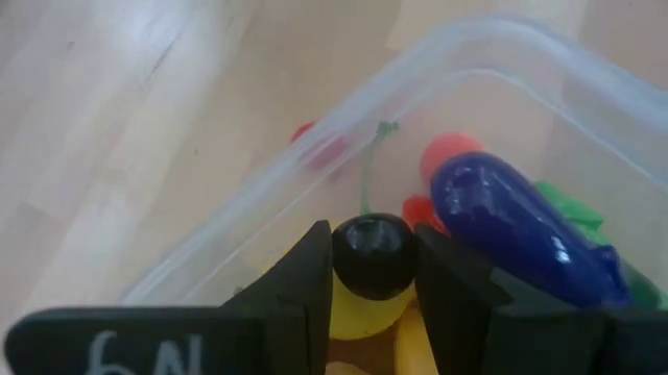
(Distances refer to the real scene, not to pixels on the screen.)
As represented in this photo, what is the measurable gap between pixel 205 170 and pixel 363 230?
0.131 m

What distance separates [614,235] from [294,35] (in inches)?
7.77

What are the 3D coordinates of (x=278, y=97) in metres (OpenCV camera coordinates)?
(-0.032, -0.053, 0.201)

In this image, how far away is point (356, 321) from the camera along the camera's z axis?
12.1 cm

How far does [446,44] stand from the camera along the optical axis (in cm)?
18.8

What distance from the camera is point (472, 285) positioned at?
0.064m

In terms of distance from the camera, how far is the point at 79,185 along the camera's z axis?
21.2 cm

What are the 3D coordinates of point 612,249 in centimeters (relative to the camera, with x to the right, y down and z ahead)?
(8.1, 1.8, 9.7)

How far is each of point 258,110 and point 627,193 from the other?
188 mm

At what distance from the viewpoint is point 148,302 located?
180 mm

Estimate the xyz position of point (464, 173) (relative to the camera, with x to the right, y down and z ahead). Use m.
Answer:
(0.042, -0.004, 0.108)

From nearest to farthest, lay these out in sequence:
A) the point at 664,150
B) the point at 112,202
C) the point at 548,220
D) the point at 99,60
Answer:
1. the point at 548,220
2. the point at 664,150
3. the point at 112,202
4. the point at 99,60

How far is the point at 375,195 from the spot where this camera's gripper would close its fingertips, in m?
0.065

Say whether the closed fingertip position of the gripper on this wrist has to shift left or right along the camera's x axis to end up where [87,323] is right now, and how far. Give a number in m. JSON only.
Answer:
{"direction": "left", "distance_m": 0.036}

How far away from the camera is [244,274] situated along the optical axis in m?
0.174

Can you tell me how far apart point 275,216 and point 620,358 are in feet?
0.512

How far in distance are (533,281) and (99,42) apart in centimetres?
30.5

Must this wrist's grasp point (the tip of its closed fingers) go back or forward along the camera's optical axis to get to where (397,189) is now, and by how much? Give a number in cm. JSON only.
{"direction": "forward", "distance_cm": 6.2}

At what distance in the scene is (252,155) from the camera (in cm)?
19.3

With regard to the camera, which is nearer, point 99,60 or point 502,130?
point 502,130

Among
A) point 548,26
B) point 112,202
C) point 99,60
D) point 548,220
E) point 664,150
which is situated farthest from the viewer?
point 99,60

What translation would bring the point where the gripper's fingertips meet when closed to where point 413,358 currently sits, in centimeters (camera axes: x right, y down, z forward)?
(1.9, 4.5, 1.4)

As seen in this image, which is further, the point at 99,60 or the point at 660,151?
the point at 99,60

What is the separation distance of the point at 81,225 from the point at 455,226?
0.701ft

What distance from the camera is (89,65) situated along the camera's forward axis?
24.2 centimetres

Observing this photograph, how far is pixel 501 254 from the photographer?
99mm

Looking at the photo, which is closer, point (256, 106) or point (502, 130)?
point (502, 130)
